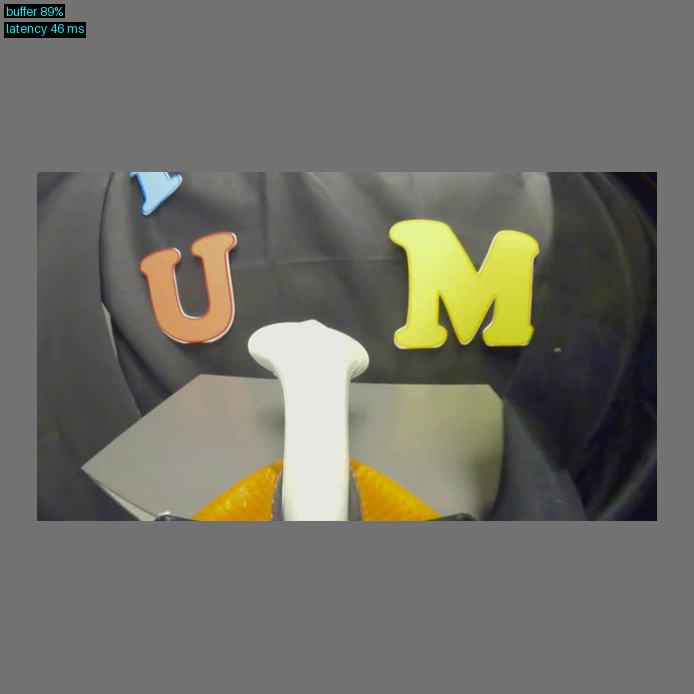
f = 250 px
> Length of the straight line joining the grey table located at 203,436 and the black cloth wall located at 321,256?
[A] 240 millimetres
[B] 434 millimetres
[B] 434 millimetres
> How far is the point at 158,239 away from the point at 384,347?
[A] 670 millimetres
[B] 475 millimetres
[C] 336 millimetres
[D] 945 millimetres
[A] 670 millimetres
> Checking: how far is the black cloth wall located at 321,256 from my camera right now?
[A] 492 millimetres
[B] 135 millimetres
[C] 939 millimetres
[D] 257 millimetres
[A] 492 millimetres
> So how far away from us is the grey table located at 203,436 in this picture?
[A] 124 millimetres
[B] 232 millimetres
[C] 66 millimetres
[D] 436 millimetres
[B] 232 millimetres
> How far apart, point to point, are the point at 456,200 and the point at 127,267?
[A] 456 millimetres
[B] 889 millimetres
[B] 889 millimetres
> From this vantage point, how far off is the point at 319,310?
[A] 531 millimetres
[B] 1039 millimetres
[A] 531 millimetres
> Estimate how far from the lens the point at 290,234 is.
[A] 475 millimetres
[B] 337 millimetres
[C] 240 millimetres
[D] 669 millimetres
[A] 475 millimetres
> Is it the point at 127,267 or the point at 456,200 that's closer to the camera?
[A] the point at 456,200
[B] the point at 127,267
[A] the point at 456,200
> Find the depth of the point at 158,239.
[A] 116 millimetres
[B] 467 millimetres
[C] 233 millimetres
[B] 467 millimetres
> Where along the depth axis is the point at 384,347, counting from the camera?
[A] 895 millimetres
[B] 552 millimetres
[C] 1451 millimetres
[B] 552 millimetres
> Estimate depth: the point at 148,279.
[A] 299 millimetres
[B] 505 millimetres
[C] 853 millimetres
[B] 505 millimetres
